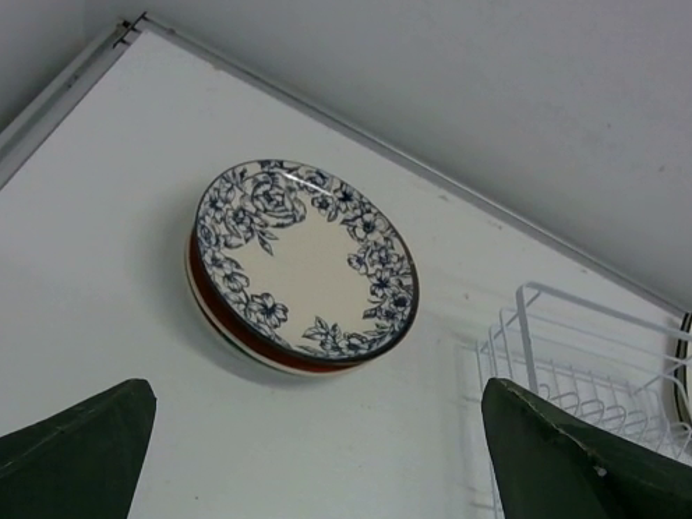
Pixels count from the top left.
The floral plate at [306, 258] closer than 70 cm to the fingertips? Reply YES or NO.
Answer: YES
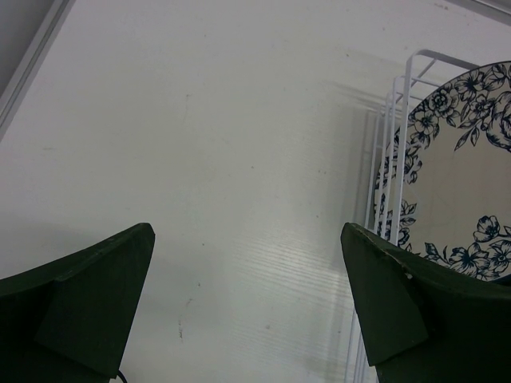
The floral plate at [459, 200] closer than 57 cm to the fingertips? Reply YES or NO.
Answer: YES
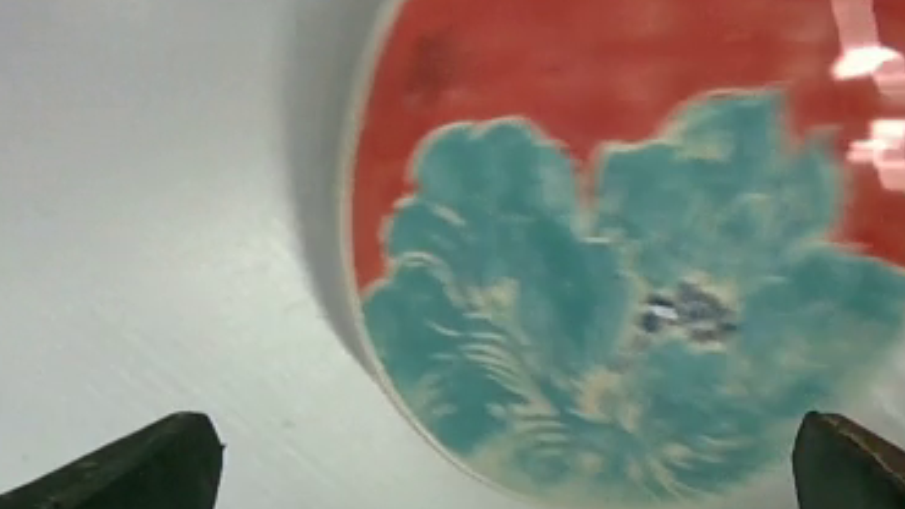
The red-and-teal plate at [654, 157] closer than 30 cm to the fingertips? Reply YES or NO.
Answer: YES
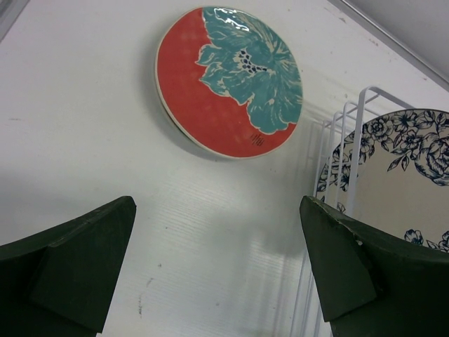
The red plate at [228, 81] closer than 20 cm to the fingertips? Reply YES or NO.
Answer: NO
